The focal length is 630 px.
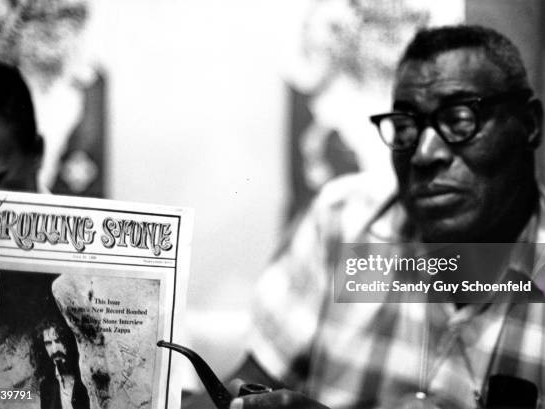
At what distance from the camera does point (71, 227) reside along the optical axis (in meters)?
0.95

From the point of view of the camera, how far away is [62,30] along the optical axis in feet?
3.25

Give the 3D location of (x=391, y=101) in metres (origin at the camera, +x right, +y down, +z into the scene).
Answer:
(0.18, -0.16, 0.95)

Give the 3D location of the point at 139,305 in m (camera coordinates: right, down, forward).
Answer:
(-0.20, 0.15, 0.95)

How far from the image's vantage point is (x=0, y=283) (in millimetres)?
933

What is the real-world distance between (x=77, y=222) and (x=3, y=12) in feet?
1.18

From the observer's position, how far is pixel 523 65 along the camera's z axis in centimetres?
94

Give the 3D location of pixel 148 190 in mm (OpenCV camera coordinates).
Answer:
(-189, -21, 964)

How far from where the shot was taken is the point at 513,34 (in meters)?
0.94

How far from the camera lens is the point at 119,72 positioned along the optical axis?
969 millimetres

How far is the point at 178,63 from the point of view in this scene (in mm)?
964

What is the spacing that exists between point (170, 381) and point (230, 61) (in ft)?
1.61

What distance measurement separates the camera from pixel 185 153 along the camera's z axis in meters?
0.97

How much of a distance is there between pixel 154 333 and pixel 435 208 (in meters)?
0.46

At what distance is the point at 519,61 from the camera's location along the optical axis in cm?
94

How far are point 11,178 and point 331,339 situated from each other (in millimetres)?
553

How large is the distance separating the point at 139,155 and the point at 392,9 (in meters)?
0.45

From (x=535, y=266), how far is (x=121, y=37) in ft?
2.36
